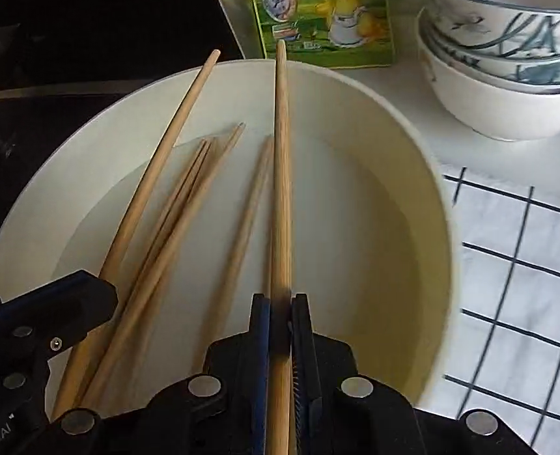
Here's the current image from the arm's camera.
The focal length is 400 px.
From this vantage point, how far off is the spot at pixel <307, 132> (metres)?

About 0.269 metres.

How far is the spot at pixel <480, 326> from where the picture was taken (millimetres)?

It's about 201 millimetres away.

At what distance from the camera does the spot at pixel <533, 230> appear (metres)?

Depth: 0.208 metres.

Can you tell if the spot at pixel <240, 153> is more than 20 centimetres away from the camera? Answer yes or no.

yes

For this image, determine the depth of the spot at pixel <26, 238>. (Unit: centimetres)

Looks like 25.5 centimetres.

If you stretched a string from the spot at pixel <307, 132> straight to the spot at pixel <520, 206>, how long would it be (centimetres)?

Around 15.0 centimetres.

